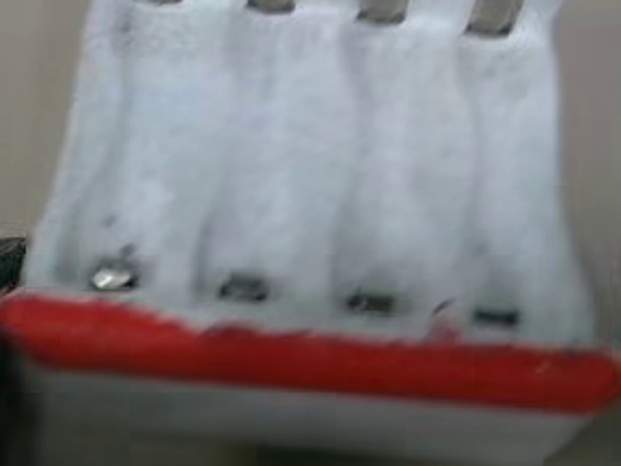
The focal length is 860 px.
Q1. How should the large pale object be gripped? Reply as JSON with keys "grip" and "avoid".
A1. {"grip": "hold it gently by its outer sides", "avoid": "pressing on the metal contacts"}

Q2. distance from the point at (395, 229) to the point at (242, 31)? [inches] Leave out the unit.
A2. 1.2

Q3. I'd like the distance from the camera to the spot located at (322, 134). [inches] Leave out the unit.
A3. 3.8

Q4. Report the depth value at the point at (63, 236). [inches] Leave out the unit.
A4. 3.3

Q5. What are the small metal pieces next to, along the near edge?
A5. The red strip

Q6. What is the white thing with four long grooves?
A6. It looks like a battery charger or holder with four slots.

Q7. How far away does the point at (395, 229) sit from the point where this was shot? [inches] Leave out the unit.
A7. 3.5

